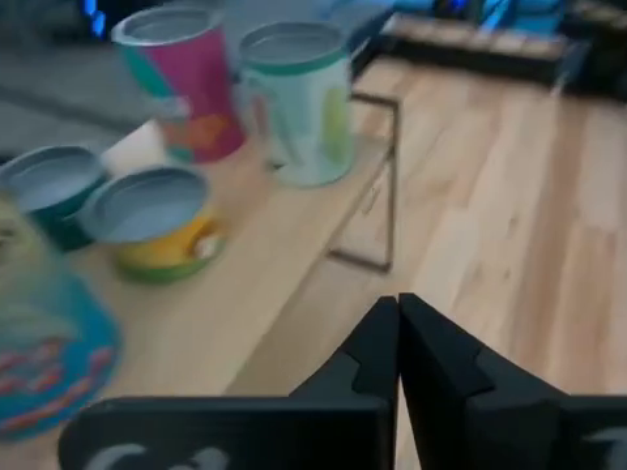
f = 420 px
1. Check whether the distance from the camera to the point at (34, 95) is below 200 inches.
yes
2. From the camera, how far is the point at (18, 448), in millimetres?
179 millimetres
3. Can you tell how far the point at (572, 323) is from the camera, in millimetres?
347 millimetres
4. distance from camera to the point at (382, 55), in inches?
29.5 inches
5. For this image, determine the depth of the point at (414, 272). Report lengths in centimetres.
40.5 centimetres
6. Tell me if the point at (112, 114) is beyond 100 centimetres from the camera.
yes
